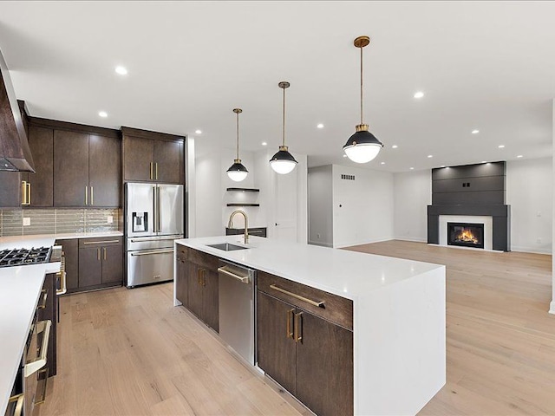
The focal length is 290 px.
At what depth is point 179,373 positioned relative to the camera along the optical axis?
7.58ft

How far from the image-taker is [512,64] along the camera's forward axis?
8.62ft

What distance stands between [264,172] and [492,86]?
4.34 metres

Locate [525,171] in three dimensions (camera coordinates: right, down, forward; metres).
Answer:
(6.73, -1.00, 8.00)

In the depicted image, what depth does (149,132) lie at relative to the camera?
4.89m

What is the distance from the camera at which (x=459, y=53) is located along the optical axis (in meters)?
2.42

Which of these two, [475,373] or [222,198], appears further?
[222,198]

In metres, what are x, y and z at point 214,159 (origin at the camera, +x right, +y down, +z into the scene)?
(-1.40, -1.09, 6.54)

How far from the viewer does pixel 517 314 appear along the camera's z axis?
3.49 m

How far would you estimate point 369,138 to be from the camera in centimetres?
215

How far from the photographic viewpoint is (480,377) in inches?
88.0

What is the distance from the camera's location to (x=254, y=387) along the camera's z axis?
212 cm

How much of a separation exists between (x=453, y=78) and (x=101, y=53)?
10.5 feet

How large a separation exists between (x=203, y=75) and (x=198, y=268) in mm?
1966

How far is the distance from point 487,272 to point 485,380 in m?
4.23

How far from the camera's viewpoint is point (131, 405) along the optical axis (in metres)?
1.95

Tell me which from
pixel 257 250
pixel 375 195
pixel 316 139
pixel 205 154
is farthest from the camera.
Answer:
pixel 375 195

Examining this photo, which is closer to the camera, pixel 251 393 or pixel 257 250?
pixel 251 393

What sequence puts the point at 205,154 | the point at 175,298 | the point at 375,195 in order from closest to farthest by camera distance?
the point at 175,298
the point at 205,154
the point at 375,195

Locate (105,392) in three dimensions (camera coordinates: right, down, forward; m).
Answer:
(-1.22, 1.31, 2.09)

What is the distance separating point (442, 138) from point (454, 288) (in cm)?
267

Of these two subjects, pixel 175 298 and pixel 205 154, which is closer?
pixel 175 298

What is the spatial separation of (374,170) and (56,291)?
9499 mm
